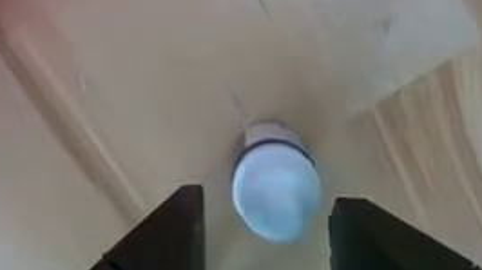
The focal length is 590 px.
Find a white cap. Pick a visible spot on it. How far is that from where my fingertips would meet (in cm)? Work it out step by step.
Where the fingertips would meet: at (274, 214), depth ≈ 11.0 cm
White cap: at (274, 178), depth ≈ 10.9 cm
Forward = object depth - fingertip depth = 10.9 - 11.0 = -0.1 cm
Right of the fingertips ≈ 0.0 cm
Down from the fingertips ≈ -0.7 cm
Distance = sqrt(forward^2 + right^2 + down^2) = sqrt((-0.1)^2 + 0.0^2 + (-0.7)^2) = 0.7 cm
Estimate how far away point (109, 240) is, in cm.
15.4
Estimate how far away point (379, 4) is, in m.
0.14
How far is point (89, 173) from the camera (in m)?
0.15
